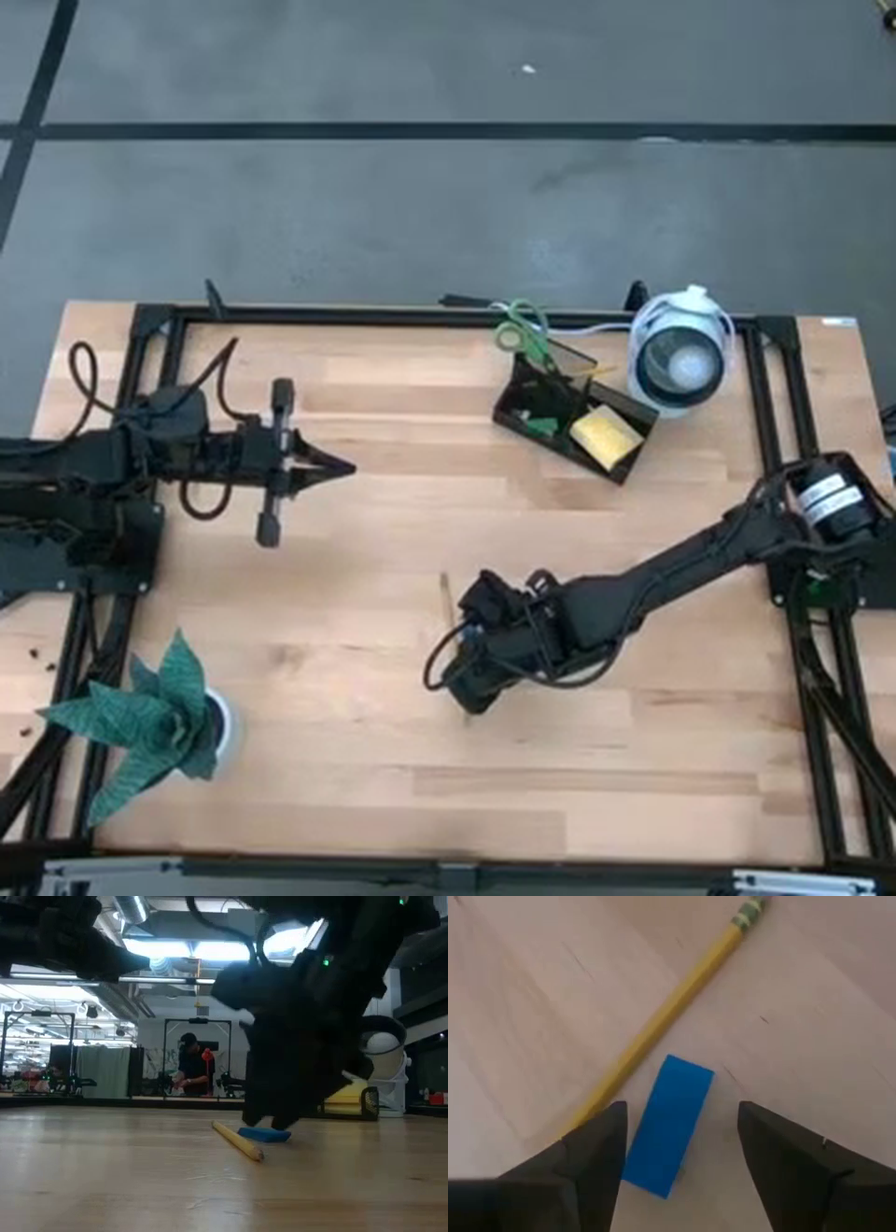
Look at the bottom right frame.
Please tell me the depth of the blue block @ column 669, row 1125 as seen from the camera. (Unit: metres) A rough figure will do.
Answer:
0.11m
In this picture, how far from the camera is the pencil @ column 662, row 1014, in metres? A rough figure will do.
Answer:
0.12m
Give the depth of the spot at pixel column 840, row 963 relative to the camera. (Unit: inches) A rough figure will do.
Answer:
5in
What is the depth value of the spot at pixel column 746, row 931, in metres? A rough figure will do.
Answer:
0.12m
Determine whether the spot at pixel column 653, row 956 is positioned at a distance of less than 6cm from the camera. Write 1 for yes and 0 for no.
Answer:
0
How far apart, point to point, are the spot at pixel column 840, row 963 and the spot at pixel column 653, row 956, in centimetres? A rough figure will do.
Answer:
7cm
